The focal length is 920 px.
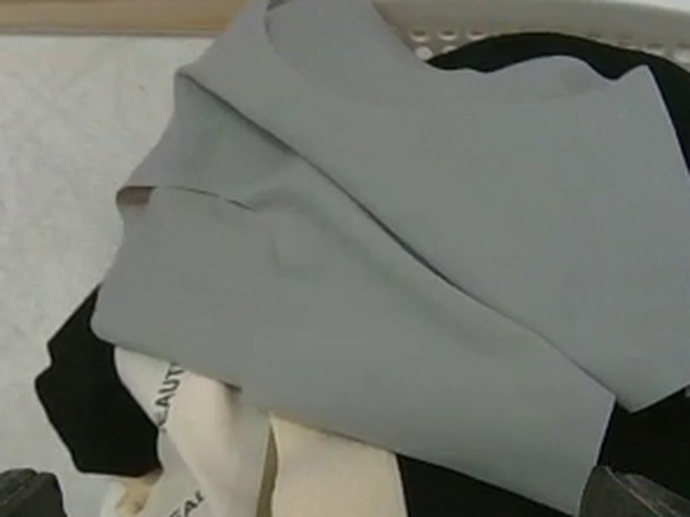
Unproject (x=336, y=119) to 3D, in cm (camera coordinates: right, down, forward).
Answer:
(-0.3, -4.4, 30.4)

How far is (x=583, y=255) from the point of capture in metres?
0.26

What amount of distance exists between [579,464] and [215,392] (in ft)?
0.38

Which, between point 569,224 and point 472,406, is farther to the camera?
point 569,224

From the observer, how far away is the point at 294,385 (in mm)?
273

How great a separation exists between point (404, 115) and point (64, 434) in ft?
0.54

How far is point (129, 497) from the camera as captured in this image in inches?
12.44

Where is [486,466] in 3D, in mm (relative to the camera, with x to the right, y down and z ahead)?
(37, 54, 236)

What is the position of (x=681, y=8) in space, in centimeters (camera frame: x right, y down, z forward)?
(12.3, -9.1, 34.9)

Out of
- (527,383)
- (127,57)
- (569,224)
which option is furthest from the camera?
(127,57)

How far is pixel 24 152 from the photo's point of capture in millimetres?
493

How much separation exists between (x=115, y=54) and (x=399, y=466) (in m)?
0.34

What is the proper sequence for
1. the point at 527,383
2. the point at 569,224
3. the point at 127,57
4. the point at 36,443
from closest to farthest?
1. the point at 527,383
2. the point at 569,224
3. the point at 36,443
4. the point at 127,57

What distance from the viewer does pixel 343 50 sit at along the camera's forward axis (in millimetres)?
327

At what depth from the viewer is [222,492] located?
0.27 m

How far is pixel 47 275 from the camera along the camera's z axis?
46.3 cm

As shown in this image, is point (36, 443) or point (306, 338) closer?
point (306, 338)

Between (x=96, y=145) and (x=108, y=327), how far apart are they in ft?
0.63

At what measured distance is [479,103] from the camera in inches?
11.79

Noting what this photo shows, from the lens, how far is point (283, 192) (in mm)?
309

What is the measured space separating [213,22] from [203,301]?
0.22m

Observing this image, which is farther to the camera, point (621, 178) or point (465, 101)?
point (465, 101)

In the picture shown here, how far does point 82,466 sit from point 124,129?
218mm
